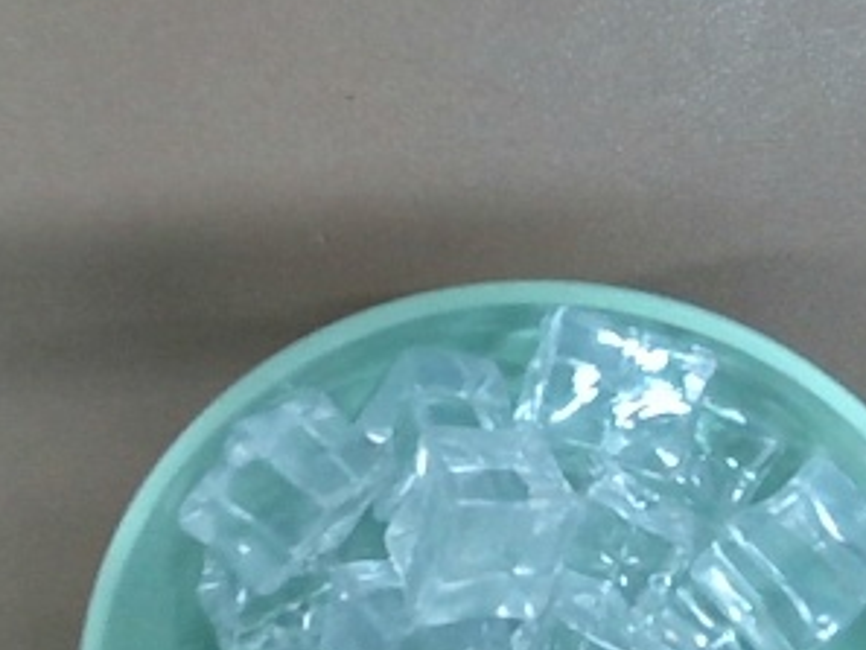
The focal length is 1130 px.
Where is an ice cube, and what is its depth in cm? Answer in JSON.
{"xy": [488, 511], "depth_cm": 17.0}
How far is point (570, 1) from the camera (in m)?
0.197
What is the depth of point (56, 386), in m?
0.212
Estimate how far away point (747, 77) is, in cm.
19.8
